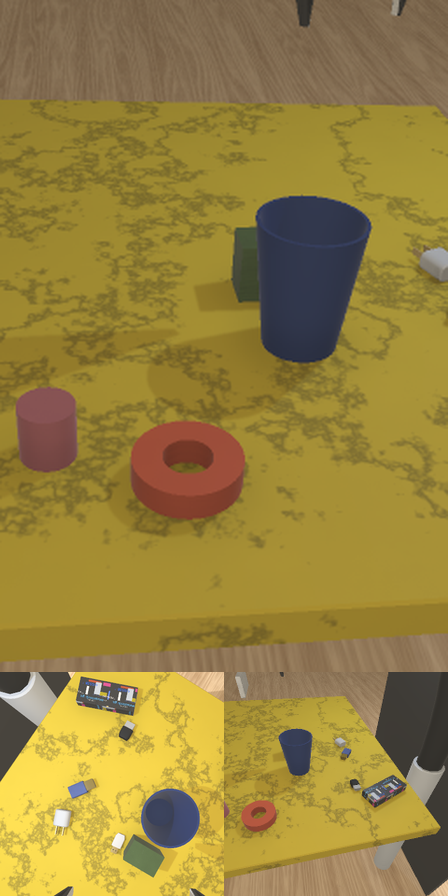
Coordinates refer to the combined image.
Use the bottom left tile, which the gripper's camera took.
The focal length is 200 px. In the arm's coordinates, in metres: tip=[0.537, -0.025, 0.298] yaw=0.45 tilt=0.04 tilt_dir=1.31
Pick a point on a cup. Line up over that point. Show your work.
Cup: at (170, 818)
Going straight down, the gripper lands at: (129, 833)
Offset right in the image ≈ 0.078 m
Offset up in the image ≈ 0.030 m
Image right, in the arm's axes = (cos(yaw), sin(yaw)) = (cos(0.45), sin(0.45)) = (0.900, 0.435)
Image up, in the arm's axes = (-sin(yaw), cos(yaw)) = (-0.435, 0.900)
Move = offset right · image right + offset up · image up = 0.078 · (0.900, 0.435) + 0.030 · (-0.435, 0.900) = (0.057, 0.061) m
Target = tip + move = (0.537, -0.025) + (0.057, 0.061) = (0.594, 0.036) m
Length of the move = √(0.057² + 0.061²) = 0.083 m
Lined up to begin with (within 0.02 m)? 0.083 ≥ 0.02, so no
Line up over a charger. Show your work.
Charger: at (62, 819)
Going straight down, the gripper lands at: (129, 833)
Offset right in the image ≈ -0.123 m
Offset up in the image ≈ 0.027 m
Image right, in the arm's axes = (cos(yaw), sin(yaw)) = (cos(0.45), sin(0.45)) = (0.900, 0.435)
Image up, in the arm's axes = (-sin(yaw), cos(yaw)) = (-0.435, 0.900)
Move = offset right · image right + offset up · image up = -0.123 · (0.900, 0.435) + 0.027 · (-0.435, 0.900) = (-0.122, -0.029) m
Target = tip + move = (0.537, -0.025) + (-0.122, -0.029) = (0.415, -0.054) m
Length of the move = √((-0.122)² + (-0.029)²) = 0.125 m
Lined up to begin with (within 0.02 m)? 0.125 ≥ 0.02, so no
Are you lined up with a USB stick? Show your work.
USB stick: at (117, 842)
Going straight down, the gripper lands at: (129, 833)
Offset right in the image ≈ -0.022 m
Offset up in the image ≈ -0.016 m
Image right, in the arm's axes = (cos(yaw), sin(yaw)) = (cos(0.45), sin(0.45)) = (0.900, 0.435)
Image up, in the arm's axes = (-sin(yaw), cos(yaw)) = (-0.435, 0.900)
Move = offset right · image right + offset up · image up = -0.022 · (0.900, 0.435) + (-0.016) · (-0.435, 0.900) = (-0.013, -0.024) m
Target = tip + move = (0.537, -0.025) + (-0.013, -0.024) = (0.524, -0.049) m
Length of the move = √((-0.013)² + (-0.024)²) = 0.027 m
Lined up (within 0.02 m)? 0.027 ≥ 0.02, so no
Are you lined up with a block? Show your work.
Block: at (143, 856)
Going straight down, the gripper lands at: (129, 833)
Offset right in the image ≈ 0.022 m
Offset up in the image ≈ -0.027 m
Image right, in the arm's axes = (cos(yaw), sin(yaw)) = (cos(0.45), sin(0.45)) = (0.900, 0.435)
Image up, in the arm's axes = (-sin(yaw), cos(yaw)) = (-0.435, 0.900)
Move = offset right · image right + offset up · image up = 0.022 · (0.900, 0.435) + (-0.027) · (-0.435, 0.900) = (0.032, -0.015) m
Target = tip + move = (0.537, -0.025) + (0.032, -0.015) = (0.569, -0.040) m
Length of the move = √(0.032² + (-0.015)²) = 0.035 m
Lined up (within 0.02 m)? 0.035 ≥ 0.02, so no
